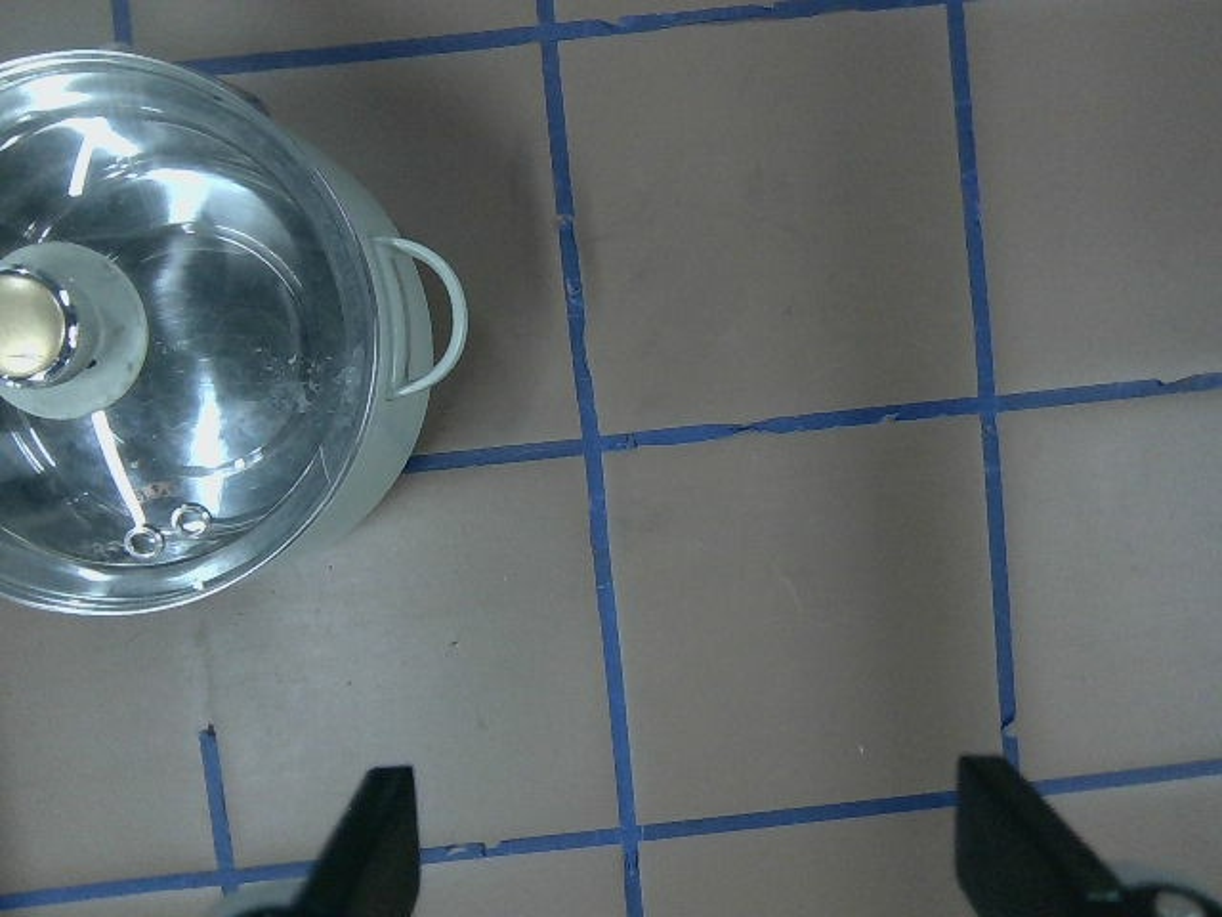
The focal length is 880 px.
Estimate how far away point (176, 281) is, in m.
0.448
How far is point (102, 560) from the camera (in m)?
0.408
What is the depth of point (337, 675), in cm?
52.7
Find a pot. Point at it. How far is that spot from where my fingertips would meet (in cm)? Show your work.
Where the fingertips would meet: pixel (682, 784), depth ≈ 16.0 cm
Pot: pixel (392, 432), depth ≈ 42.1 cm
Ahead = object depth - fingertip depth = 42.1 - 16.0 = 26.1 cm
Right of the fingertips ≈ -12.1 cm
Down from the fingertips ≈ -6.9 cm
Distance = √(ahead² + right² + down²) = √(26.1² + (-12.1)² + (-6.9)²) = 29.6 cm
